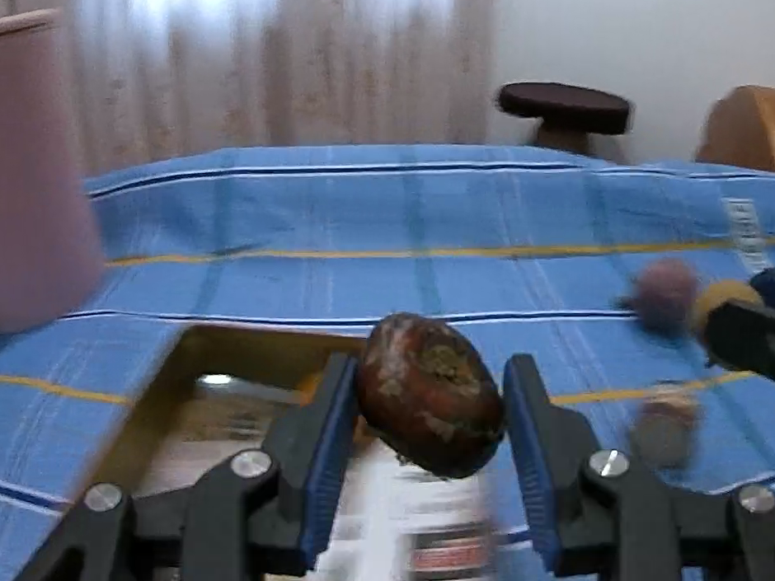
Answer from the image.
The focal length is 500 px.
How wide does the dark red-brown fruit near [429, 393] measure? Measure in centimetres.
around 4.0 cm

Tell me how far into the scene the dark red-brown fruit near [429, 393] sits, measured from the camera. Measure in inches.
around 4.2 in

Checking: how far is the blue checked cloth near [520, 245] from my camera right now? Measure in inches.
around 15.5 in

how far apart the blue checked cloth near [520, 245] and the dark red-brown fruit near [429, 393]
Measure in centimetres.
around 29.7 cm

